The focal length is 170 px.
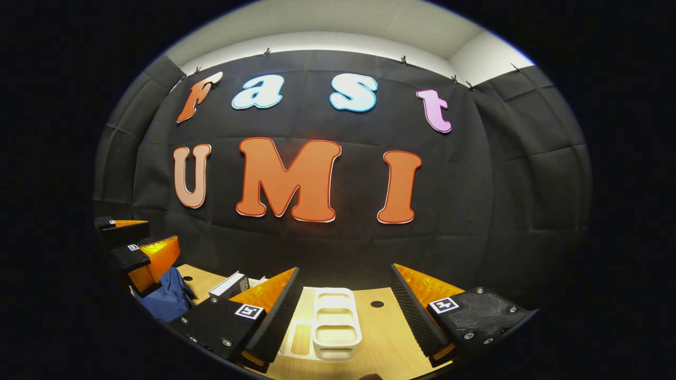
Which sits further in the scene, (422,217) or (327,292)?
(422,217)

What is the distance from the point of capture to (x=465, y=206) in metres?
0.608

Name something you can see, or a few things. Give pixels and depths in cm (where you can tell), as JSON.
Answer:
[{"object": "schoolbag", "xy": [169, 301]}, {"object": "books", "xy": [229, 285], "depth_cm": 28.1}, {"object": "wooden table", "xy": [385, 338]}, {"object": "white compartment tray", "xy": [336, 323]}]

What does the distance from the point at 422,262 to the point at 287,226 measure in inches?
22.68

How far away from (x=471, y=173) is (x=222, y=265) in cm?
122.4

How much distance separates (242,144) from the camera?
0.516 meters

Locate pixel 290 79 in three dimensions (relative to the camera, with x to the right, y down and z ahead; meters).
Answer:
(-0.209, -0.560, 0.550)

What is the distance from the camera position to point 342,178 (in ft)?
1.814

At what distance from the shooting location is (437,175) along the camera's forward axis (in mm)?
595

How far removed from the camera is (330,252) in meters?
0.581

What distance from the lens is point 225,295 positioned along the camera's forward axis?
0.796 ft

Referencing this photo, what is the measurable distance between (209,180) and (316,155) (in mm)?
431

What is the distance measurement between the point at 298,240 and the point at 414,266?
1.632ft

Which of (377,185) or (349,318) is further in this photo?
(377,185)

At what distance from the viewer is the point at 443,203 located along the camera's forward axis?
60.2 centimetres

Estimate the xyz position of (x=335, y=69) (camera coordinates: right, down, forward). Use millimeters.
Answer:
(-19, -641, 566)

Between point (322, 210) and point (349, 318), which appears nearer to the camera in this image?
point (349, 318)

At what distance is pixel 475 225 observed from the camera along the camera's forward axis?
0.612 metres
